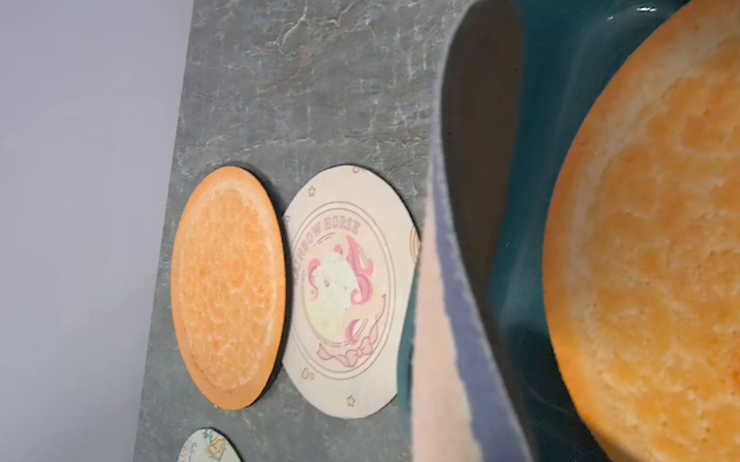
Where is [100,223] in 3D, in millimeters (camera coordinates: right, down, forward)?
(-293, -7, 579)

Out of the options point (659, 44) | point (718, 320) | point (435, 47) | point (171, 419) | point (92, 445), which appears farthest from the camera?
point (92, 445)

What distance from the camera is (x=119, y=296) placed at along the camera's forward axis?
0.61m

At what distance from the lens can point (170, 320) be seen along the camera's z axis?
0.57 meters

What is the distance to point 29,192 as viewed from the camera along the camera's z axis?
0.54 meters

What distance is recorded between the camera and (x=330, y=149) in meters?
0.38

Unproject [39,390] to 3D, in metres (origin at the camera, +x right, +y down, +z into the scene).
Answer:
(-0.362, 0.166, 0.586)

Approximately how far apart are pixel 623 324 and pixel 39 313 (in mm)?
591

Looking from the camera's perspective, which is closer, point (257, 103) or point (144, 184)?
point (257, 103)

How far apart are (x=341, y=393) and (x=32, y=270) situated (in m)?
0.39

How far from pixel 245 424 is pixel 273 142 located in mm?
242

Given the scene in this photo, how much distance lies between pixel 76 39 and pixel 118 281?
244 mm

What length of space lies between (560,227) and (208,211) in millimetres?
376

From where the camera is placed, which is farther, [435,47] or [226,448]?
[226,448]

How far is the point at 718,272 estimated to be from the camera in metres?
0.17

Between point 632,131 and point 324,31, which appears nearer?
point 632,131

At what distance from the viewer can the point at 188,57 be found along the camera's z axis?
555 millimetres

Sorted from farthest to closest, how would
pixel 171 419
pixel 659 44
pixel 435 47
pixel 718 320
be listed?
pixel 171 419 > pixel 435 47 > pixel 659 44 > pixel 718 320

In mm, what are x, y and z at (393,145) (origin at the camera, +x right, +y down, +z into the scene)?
(18, -55, 336)

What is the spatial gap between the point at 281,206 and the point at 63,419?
39.9 cm

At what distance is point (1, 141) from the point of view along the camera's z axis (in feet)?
1.69

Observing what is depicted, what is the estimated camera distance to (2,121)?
0.51 m

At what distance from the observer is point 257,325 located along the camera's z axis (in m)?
0.44
